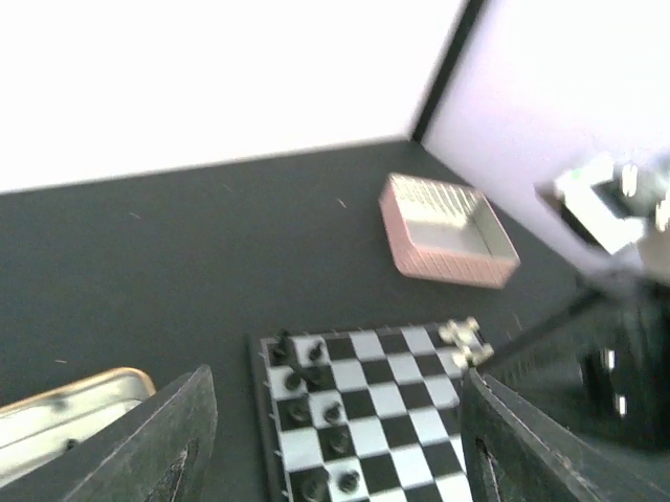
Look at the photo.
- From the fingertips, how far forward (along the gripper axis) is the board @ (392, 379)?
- I'd say 10.0 in.
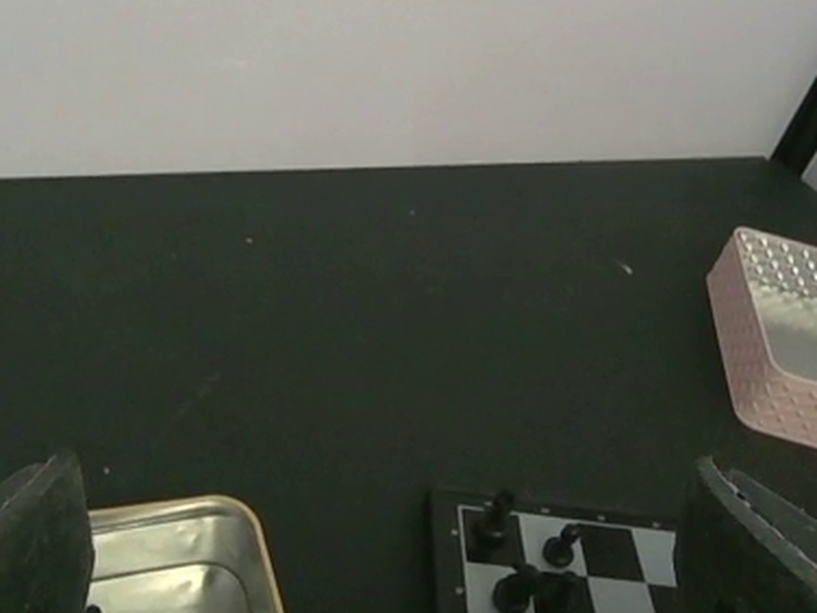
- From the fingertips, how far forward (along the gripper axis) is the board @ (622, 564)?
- I'd say 9.6 in.
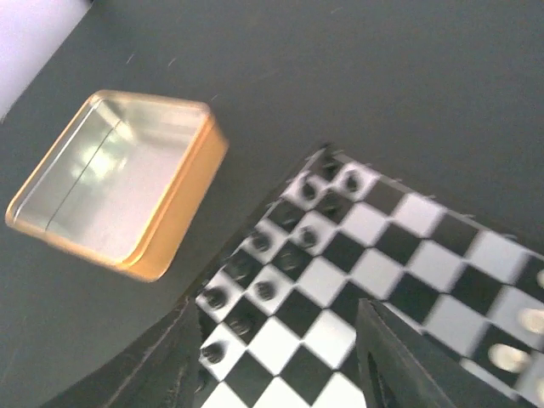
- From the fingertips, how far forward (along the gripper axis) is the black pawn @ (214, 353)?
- I'd say 4.6 in.
